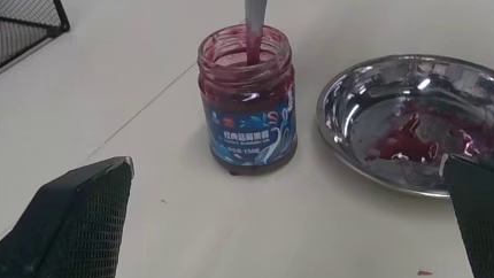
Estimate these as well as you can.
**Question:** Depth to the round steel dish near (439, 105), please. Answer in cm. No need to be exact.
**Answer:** 31 cm

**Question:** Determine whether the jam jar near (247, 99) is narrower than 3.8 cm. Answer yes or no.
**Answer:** No

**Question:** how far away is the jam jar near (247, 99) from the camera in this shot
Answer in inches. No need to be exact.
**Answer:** 10 in

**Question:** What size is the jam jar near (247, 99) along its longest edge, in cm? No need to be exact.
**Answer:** 9 cm

